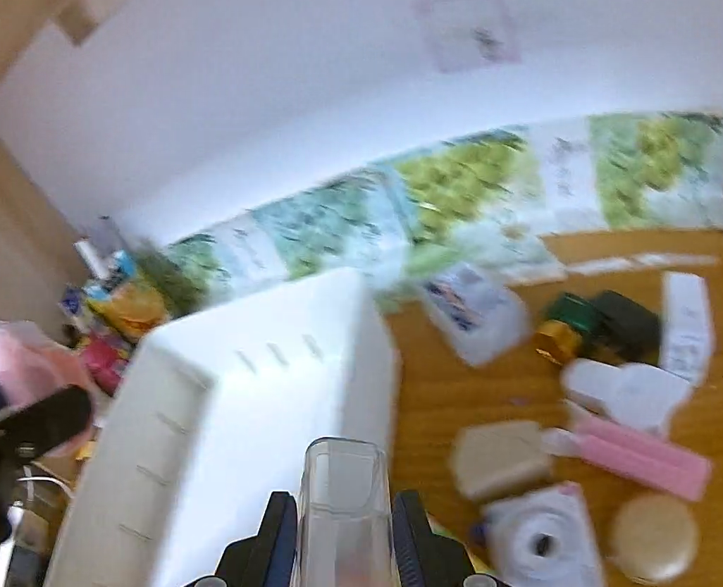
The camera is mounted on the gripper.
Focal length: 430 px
What's the additional depth of the smooth white bin near (227, 401) compared with the spot at (485, 335)? 0.098 m
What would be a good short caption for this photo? Sorting small items beside a white bin
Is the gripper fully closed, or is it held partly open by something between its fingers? Partly open, around a clear object
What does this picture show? A gripper holds a clear plastic object near a white bin on a wooden table, with assorted small items to the right and a strip of leafy green pictures along the wall behind.
